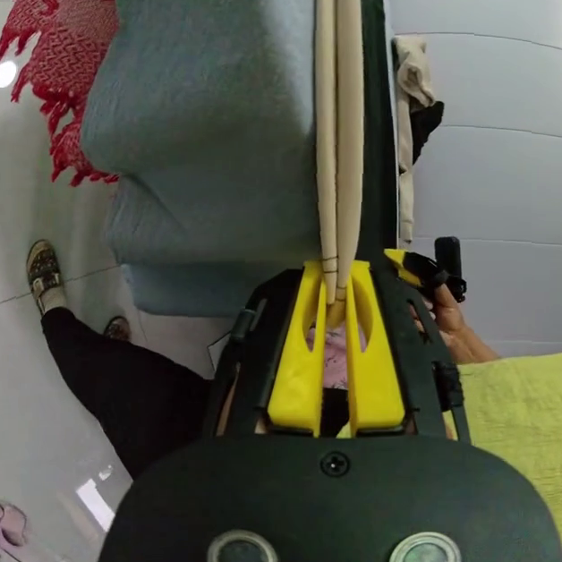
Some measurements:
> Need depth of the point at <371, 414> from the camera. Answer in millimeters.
about 61 mm
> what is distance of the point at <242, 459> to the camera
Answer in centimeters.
about 5.1 cm
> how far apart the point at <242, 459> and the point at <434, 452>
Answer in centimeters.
about 4.4 cm
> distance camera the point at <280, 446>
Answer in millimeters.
about 52 mm
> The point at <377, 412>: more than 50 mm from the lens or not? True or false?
true
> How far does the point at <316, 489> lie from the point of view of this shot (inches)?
about 1.7 in
